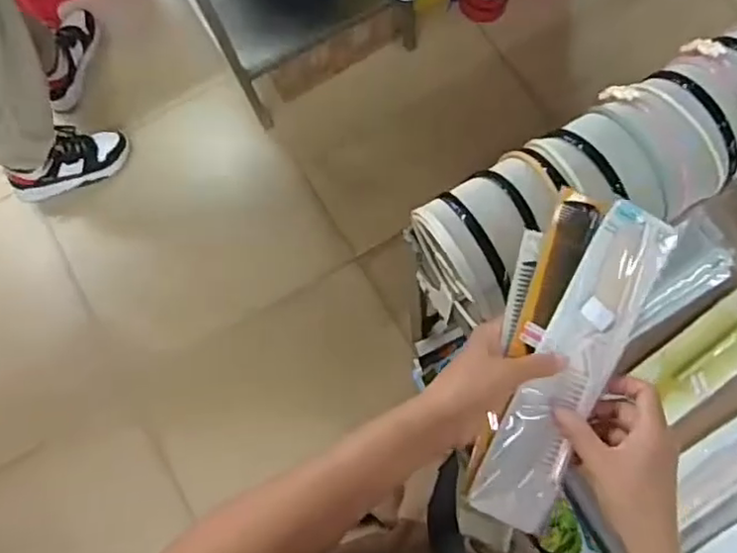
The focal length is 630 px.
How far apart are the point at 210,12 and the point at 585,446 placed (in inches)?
42.79

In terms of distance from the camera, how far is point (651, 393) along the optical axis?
1.467 feet

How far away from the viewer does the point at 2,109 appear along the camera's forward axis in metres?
1.278

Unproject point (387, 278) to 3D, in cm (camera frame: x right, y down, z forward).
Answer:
(5.0, 0.3, 141.0)

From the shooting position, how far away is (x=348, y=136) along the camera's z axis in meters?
1.476

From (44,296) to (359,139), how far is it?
827 millimetres

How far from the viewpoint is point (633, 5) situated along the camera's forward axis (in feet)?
5.873

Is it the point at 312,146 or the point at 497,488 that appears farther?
the point at 312,146

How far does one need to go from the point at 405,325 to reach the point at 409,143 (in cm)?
40.8

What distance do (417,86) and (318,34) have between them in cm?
31.5

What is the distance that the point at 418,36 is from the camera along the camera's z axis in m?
1.597

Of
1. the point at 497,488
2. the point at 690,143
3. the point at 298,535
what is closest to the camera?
the point at 298,535

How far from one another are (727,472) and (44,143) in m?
1.433

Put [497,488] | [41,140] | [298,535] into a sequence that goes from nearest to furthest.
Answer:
[298,535]
[497,488]
[41,140]

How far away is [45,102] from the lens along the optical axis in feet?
4.509

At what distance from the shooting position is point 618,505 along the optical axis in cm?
40.6

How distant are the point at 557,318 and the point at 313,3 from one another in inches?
50.23

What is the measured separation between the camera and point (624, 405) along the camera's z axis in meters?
0.465

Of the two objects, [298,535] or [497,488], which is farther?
[497,488]

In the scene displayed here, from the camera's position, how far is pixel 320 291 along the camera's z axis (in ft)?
4.795

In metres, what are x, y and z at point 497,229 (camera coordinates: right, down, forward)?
(0.119, -0.044, 0.559)

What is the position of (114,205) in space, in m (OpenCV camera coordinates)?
(-0.604, -0.174, 1.574)

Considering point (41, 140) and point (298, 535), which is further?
point (41, 140)
